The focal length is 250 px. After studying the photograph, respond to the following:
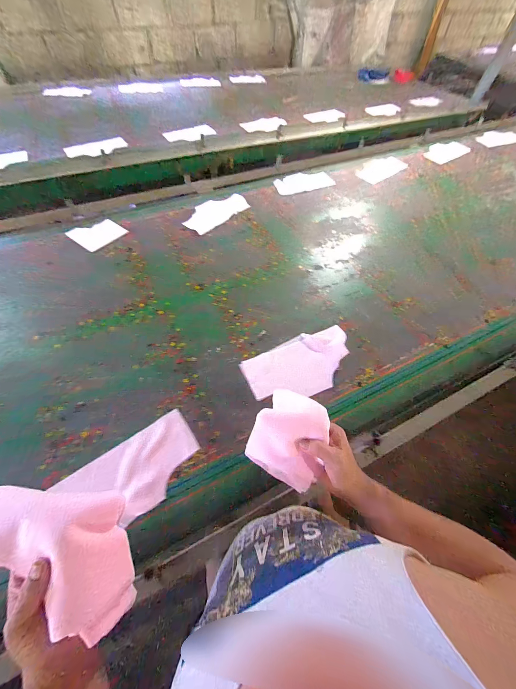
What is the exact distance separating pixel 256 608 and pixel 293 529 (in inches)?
5.54

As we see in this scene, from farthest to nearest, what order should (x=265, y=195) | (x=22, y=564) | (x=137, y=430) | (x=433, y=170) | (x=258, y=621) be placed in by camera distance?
1. (x=433, y=170)
2. (x=265, y=195)
3. (x=137, y=430)
4. (x=22, y=564)
5. (x=258, y=621)

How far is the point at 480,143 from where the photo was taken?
59.44 inches

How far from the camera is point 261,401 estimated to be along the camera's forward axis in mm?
671

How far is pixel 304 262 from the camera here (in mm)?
960

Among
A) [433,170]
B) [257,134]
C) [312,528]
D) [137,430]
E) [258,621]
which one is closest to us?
[258,621]

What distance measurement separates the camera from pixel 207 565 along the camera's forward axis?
19.01 inches

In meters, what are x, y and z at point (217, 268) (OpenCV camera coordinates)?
(-0.148, -0.274, 0.922)

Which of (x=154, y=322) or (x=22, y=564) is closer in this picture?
(x=22, y=564)

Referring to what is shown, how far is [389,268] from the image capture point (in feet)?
3.117

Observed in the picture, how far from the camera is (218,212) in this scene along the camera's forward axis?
3.534ft

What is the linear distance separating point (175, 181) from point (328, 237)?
0.734 m

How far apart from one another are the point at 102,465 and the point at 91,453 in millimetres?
40

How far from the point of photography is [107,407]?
0.657 metres

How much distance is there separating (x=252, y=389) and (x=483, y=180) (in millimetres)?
1686

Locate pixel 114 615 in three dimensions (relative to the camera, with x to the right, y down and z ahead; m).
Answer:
(-0.176, 0.333, 0.313)

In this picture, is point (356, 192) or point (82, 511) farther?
point (356, 192)

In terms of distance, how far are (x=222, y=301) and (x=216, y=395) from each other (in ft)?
1.063

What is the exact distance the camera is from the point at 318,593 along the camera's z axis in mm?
261

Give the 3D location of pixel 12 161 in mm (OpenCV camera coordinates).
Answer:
(-1189, -889, 1234)

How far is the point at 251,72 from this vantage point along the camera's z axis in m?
2.040

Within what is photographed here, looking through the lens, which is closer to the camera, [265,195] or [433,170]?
[265,195]

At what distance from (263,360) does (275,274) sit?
0.356 metres
